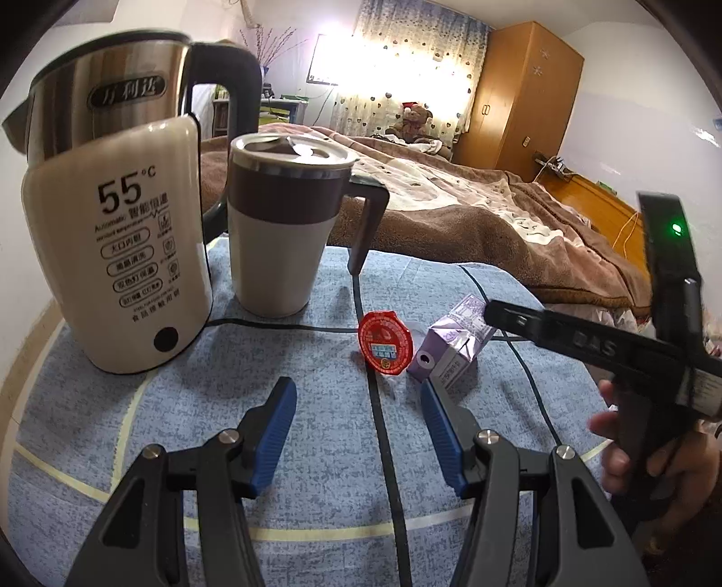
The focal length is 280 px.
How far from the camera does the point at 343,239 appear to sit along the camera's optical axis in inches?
17.44

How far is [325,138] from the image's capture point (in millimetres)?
1234

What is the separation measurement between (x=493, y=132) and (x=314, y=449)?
2.30m

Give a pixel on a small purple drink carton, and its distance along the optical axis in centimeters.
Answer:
(454, 341), 17.3 centimeters

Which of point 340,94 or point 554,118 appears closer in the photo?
point 554,118

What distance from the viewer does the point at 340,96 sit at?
187.6 centimetres

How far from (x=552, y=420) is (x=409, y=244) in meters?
0.35

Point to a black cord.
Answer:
[271, 325]

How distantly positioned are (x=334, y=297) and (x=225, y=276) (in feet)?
0.35

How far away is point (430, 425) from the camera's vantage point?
10.3cm

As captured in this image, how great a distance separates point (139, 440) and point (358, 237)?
0.22 metres

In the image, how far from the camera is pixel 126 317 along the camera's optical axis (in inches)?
4.97

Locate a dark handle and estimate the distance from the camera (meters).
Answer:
(368,224), 0.216 meters

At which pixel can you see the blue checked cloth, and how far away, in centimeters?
(316, 434), 15.6 centimeters

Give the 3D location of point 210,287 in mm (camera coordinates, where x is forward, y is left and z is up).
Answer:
(217, 127, 20)

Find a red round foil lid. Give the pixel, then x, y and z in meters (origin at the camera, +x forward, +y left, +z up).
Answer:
(385, 343), at (0.193, -0.020, -0.023)

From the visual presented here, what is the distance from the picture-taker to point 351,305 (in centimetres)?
25.2

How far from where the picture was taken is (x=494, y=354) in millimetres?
243

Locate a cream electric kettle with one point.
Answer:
(113, 235)

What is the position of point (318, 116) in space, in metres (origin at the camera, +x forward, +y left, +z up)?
(2.002, 0.336, 1.717)

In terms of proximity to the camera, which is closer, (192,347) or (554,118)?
(192,347)

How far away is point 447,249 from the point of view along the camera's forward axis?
47.2 centimetres

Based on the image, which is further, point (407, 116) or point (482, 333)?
point (407, 116)
